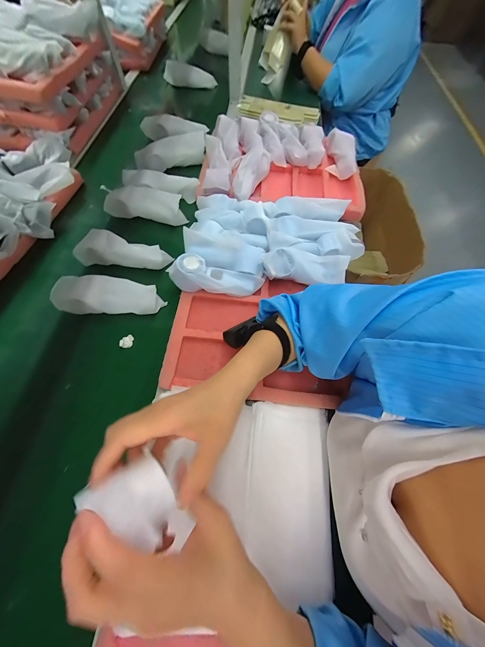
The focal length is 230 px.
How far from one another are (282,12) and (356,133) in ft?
1.660

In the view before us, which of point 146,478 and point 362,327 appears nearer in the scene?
point 146,478

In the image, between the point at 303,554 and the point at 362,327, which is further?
the point at 303,554

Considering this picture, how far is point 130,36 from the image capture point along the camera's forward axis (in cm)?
86.2

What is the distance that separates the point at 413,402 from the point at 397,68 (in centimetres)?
138.6

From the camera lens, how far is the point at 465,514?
166 millimetres

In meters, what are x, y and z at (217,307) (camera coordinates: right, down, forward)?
(-0.050, -0.033, 0.460)

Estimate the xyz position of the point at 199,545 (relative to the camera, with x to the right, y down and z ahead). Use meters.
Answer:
(-0.034, 0.174, 0.180)

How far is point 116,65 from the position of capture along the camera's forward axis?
801 millimetres

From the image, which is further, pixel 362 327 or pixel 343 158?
pixel 343 158

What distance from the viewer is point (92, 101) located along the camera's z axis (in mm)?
725

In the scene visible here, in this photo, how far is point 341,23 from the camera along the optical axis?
84.6 cm

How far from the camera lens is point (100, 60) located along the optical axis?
740mm

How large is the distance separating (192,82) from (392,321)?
3.958 ft

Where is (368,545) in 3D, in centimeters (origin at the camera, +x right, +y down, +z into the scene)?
(12.9, 22.8, 23.6)

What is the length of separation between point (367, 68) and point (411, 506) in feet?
4.449

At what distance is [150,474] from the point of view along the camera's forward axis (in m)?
0.197

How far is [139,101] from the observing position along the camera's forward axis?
1084 mm

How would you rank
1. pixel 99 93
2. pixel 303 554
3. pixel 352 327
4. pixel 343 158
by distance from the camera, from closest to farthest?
1. pixel 352 327
2. pixel 303 554
3. pixel 343 158
4. pixel 99 93

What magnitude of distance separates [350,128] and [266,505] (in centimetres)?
140.1

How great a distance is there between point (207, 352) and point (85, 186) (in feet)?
2.010

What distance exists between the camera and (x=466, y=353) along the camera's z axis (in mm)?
162

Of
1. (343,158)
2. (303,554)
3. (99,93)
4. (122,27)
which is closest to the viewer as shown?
(303,554)
